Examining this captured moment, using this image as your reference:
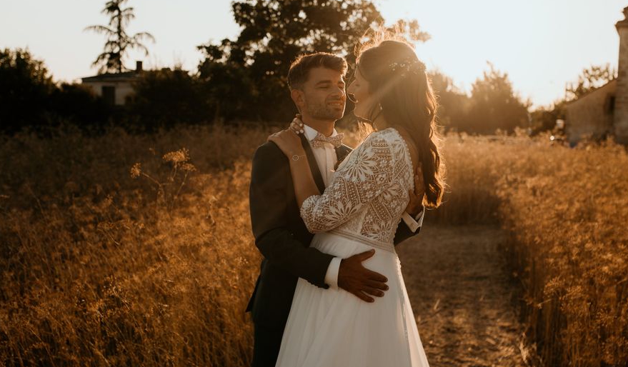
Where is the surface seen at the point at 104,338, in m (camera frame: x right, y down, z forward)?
(-1.39, 1.03, 3.67)

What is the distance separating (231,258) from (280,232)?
6.25 ft

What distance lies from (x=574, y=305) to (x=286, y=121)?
1937 cm

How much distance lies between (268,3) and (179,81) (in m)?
5.70

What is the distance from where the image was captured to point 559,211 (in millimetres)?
5596

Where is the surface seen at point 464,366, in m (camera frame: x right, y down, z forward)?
(1.15, 1.40, 4.19)

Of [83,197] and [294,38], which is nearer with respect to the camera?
[83,197]

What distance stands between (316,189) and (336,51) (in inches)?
805

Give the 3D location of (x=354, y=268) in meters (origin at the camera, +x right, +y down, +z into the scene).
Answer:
(0.15, 0.33, 2.10)

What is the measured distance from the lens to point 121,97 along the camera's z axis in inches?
1407

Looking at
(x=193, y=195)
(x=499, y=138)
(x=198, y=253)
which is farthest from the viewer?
(x=499, y=138)

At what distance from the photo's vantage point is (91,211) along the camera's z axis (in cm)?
595

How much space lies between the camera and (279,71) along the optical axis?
22.7m

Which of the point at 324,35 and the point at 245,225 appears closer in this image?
the point at 245,225

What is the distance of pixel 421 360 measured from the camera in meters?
2.32

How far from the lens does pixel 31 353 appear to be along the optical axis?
3.37 meters

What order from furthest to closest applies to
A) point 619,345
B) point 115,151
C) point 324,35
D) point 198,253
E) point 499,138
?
1. point 324,35
2. point 499,138
3. point 115,151
4. point 198,253
5. point 619,345

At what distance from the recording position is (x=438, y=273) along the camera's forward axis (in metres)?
6.64

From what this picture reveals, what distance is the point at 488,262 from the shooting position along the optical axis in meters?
7.03

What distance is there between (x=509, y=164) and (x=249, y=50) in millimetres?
14804

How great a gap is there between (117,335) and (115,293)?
0.59m

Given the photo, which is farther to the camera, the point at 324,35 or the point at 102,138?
the point at 324,35

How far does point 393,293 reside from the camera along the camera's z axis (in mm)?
2230
